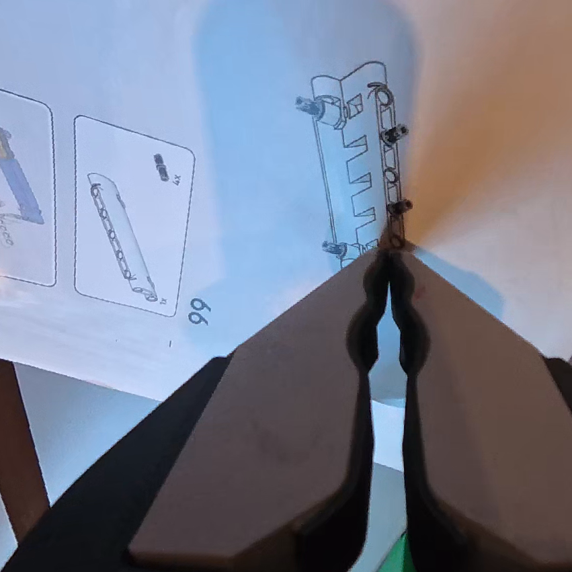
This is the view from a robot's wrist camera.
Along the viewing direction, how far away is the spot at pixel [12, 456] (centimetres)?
The spot at pixel [12, 456] sits about 24.7 centimetres away.
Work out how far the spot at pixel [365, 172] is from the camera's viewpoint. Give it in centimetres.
That's 13.5 centimetres.
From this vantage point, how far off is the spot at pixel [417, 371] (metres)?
Estimated at 0.095 metres.
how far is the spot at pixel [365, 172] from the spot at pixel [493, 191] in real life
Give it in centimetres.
~3.2 centimetres
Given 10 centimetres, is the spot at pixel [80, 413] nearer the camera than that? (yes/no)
no
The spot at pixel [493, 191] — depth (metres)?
Its depth is about 0.129 metres.
